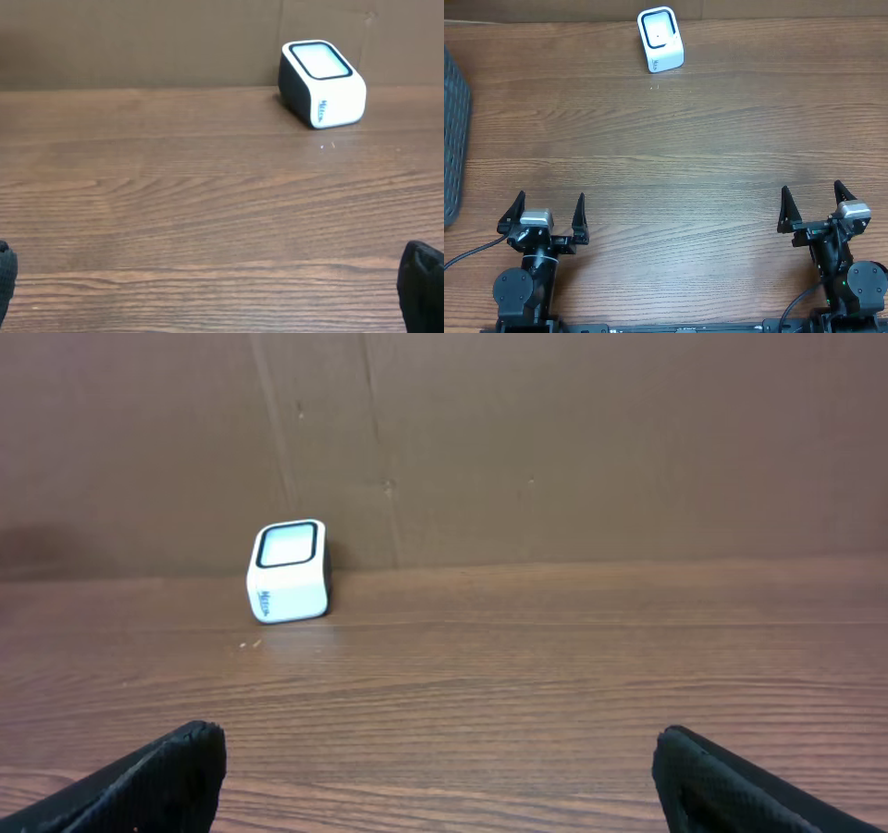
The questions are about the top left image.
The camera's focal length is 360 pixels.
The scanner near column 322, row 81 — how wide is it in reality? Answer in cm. 12.2 centimetres wide.
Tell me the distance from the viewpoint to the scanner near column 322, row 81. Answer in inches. Maybe 19.0 inches.
